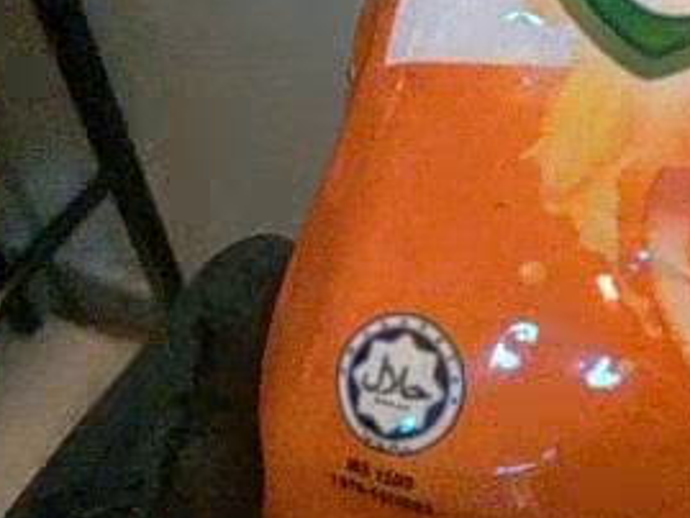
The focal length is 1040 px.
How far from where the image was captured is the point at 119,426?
0.070 m

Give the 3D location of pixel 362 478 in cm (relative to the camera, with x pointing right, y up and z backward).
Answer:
(0.1, -1.3, -6.4)

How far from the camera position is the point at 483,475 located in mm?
61

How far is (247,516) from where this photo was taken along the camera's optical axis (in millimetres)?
70

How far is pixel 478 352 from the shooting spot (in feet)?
0.202

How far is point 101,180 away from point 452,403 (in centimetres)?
68.2

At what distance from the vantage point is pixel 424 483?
0.063 metres

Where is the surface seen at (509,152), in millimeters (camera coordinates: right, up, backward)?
(10, 6, -62)

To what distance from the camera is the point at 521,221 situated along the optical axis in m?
0.061

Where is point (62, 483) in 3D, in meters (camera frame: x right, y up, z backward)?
(-0.017, -0.014, -0.067)

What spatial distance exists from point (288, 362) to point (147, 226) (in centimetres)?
72.9

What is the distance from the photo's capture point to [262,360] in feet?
0.249

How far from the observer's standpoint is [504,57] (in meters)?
0.062

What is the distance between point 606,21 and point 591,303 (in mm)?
17

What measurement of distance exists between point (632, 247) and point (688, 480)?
1.4 centimetres

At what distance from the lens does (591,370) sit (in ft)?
0.196
